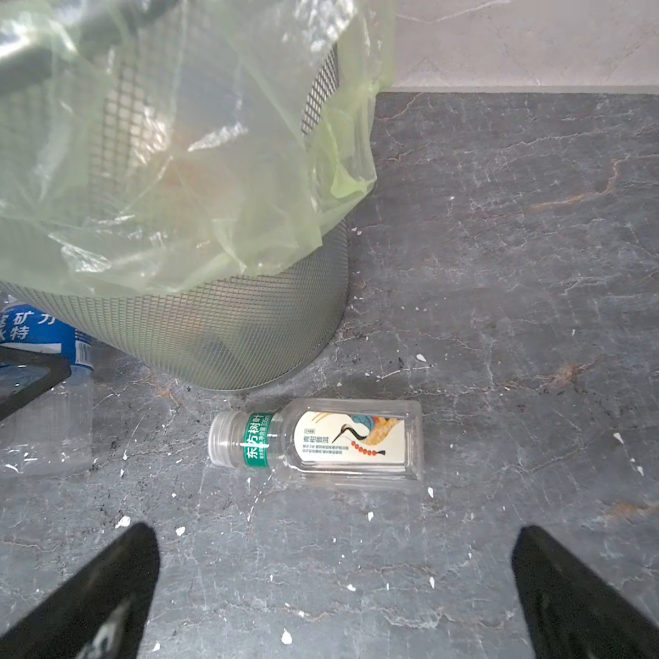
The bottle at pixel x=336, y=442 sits 6.4 inches from the gripper's fingertips.
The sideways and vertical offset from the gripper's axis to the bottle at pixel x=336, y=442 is 0.1 inches to the right and 3.6 inches down.
